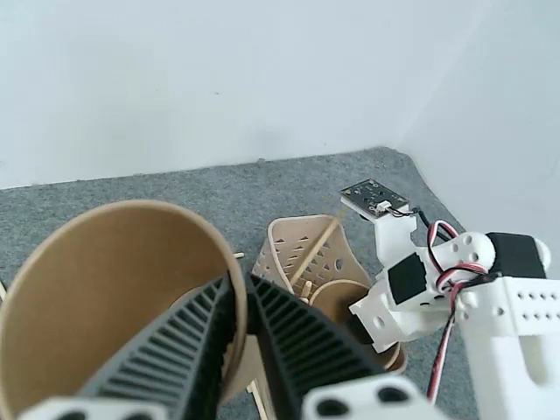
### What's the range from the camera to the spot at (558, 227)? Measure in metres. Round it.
0.64 m

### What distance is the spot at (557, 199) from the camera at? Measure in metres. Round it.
0.64 m

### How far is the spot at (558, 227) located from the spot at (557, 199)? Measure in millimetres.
45 mm

